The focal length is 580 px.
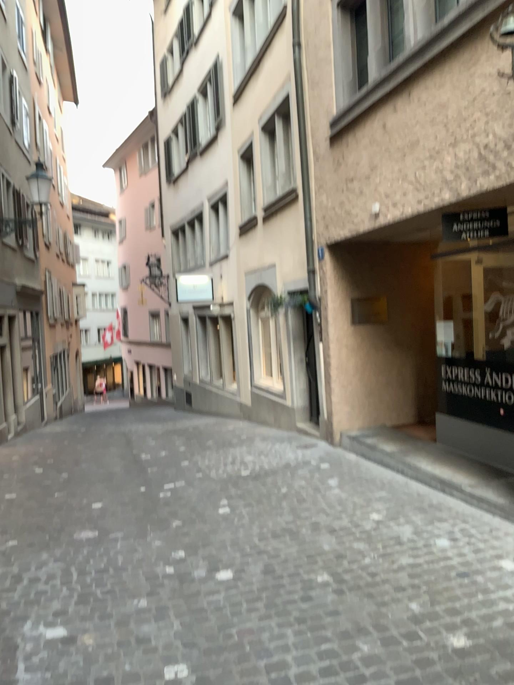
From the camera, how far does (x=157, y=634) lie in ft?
9.72

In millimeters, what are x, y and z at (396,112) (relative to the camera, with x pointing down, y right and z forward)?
(-1979, 1198, 4996)

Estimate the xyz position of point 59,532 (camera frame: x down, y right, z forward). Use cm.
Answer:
(152, -157, 454)

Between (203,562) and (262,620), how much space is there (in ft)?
2.99

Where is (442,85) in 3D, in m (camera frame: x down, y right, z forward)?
(-1.99, 1.43, 4.50)

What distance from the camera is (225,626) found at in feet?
9.90

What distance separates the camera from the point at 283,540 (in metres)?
4.13

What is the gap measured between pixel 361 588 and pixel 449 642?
68 centimetres

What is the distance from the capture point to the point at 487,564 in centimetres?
348

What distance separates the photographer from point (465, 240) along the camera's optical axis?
4.88m

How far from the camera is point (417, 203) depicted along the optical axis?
4895mm

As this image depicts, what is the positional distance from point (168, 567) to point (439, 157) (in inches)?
144

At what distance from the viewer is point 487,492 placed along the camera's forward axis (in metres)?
4.72

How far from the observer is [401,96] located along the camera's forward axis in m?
4.93

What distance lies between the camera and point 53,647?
112 inches
